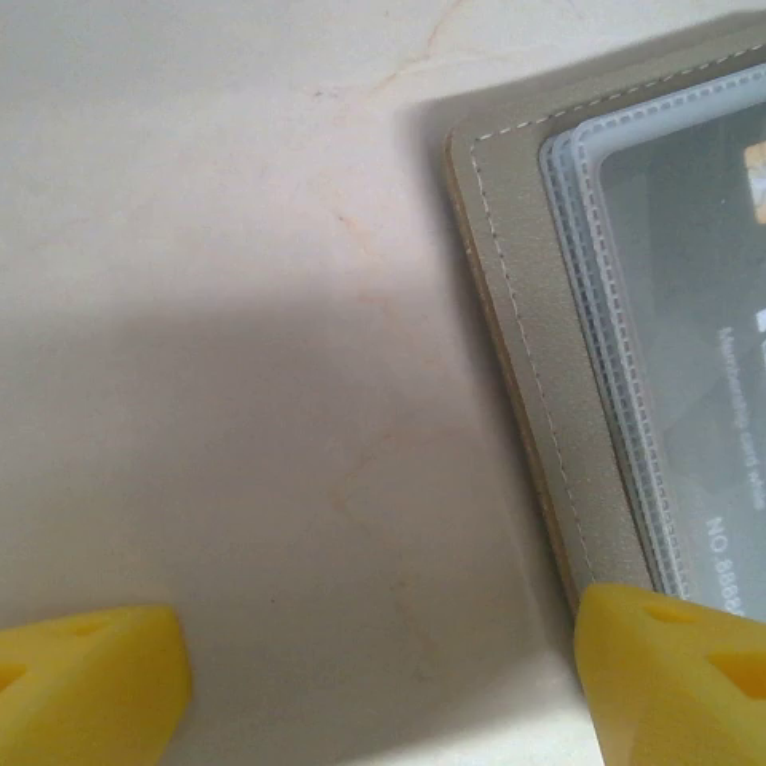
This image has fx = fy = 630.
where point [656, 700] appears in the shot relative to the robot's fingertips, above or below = below
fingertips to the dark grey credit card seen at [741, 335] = right 54 mm / up 38 mm / forward 16 mm
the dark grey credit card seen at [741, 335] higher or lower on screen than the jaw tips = higher
